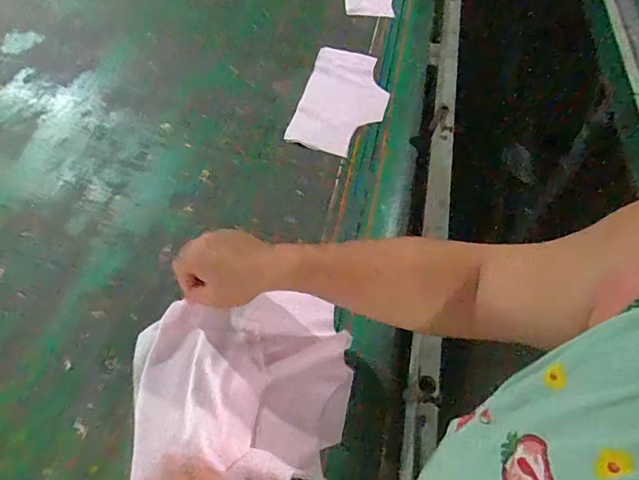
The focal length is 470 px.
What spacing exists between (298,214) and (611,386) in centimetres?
50.1

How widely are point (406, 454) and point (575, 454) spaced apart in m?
0.293

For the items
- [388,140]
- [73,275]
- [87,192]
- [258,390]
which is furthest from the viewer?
[388,140]

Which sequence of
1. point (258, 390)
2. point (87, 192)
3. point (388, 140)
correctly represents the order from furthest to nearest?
point (388, 140)
point (87, 192)
point (258, 390)

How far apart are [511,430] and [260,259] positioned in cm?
30.0

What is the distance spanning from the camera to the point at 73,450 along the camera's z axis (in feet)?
1.656

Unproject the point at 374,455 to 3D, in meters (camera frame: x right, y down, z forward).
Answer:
(0.058, 0.234, 0.534)

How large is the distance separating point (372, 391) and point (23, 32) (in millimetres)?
959

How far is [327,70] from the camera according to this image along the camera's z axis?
876 millimetres

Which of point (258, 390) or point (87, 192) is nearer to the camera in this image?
point (258, 390)

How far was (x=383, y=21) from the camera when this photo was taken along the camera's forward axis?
1083 mm

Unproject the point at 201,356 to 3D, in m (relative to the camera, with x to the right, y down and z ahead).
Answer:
(-0.143, 0.137, 0.561)

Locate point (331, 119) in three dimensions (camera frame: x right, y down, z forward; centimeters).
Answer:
(1.9, -22.3, 84.6)

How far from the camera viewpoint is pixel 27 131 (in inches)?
29.63

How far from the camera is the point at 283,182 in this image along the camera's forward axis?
73.0 cm

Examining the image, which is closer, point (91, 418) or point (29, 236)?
point (91, 418)

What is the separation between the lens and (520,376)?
0.352 metres

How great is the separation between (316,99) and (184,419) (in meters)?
0.580

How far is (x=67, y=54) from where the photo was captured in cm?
90.4

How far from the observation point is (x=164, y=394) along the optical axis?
1.761ft

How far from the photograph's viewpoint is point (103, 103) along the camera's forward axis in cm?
80.9

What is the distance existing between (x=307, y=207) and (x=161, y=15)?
629mm
